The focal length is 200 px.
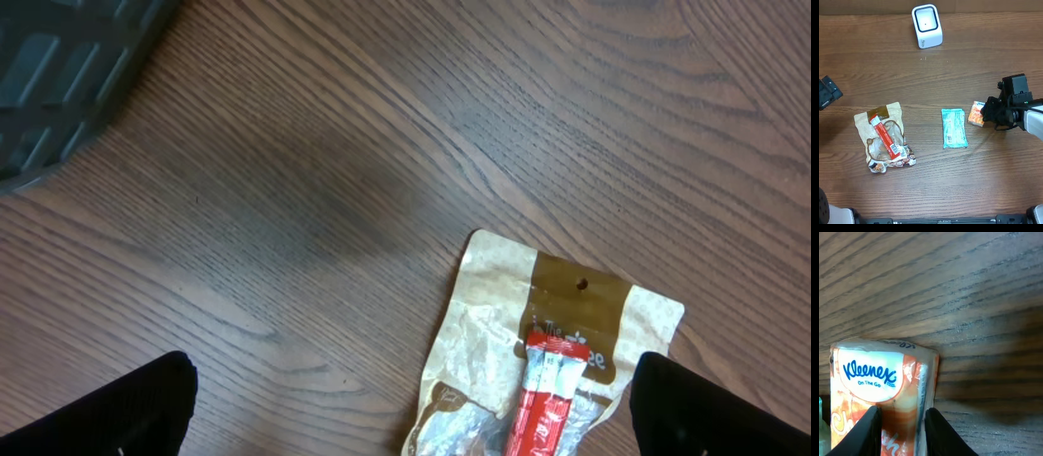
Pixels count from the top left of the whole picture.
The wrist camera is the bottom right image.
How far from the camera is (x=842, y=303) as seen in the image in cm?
11.9

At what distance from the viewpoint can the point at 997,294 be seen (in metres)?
0.093

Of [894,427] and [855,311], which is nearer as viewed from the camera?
[894,427]

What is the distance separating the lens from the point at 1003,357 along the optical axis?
0.318ft

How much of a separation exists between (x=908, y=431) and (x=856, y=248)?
101 millimetres

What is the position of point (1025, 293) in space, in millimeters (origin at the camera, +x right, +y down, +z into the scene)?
(39, -21, 90)

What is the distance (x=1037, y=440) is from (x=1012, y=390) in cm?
2.6

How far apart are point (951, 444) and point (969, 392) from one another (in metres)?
0.046

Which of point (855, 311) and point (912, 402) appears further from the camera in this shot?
point (855, 311)

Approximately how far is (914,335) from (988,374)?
0.042m

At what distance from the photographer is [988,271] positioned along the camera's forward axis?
92 millimetres

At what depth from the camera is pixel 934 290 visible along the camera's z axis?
0.101 m

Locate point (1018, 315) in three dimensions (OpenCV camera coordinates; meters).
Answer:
(0.037, -0.013, 0.092)

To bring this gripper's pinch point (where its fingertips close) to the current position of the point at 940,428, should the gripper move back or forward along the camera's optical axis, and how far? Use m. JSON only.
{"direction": "back", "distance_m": 0.023}

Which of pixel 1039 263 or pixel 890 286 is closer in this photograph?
pixel 1039 263

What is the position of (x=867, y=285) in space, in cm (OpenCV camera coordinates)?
(-3.6, -3.3, 11.1)

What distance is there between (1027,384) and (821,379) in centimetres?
12.7

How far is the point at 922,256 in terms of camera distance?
3.91 inches

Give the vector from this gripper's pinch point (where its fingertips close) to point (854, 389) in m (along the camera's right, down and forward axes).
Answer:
(-0.027, -0.011, 0.004)

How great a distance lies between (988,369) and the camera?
10.0cm

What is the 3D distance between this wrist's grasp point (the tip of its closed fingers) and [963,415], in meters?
0.032

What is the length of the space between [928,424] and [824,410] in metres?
0.097

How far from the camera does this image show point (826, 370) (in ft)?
0.434

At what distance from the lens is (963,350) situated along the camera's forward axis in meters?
0.102

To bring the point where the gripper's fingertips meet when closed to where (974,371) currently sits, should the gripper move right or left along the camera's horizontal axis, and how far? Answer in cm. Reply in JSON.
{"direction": "right", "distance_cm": 3.3}
